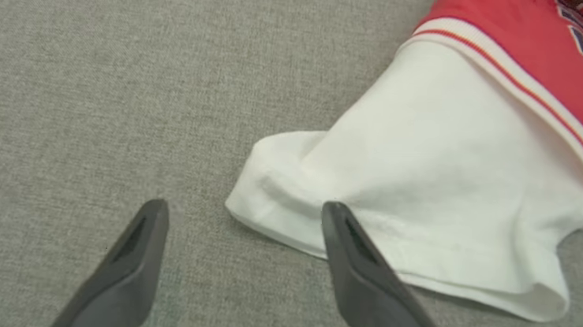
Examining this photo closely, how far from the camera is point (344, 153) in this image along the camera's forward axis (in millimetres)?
134

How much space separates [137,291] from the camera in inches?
2.96

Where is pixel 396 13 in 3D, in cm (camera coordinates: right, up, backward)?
(5.4, 7.9, -21.8)

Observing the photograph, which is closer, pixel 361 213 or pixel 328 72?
pixel 361 213

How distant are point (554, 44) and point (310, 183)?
0.14 metres

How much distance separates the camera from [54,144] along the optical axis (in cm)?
13.1

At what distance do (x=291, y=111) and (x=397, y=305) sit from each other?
4.04 inches

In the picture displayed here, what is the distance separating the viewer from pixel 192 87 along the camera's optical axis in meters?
0.16

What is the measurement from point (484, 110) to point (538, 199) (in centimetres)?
3.7

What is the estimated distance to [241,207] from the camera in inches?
4.97

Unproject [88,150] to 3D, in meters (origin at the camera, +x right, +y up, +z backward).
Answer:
(-0.075, 0.005, -0.133)

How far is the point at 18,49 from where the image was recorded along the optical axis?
152 mm

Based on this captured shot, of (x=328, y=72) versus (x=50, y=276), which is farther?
(x=328, y=72)

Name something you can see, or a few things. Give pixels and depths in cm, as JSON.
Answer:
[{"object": "white sleeve", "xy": [439, 181], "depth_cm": 14.1}]

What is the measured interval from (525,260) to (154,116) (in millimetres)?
142

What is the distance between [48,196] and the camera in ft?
0.40

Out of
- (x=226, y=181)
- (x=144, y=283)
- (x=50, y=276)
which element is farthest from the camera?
(x=226, y=181)

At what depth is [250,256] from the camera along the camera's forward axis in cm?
12.8
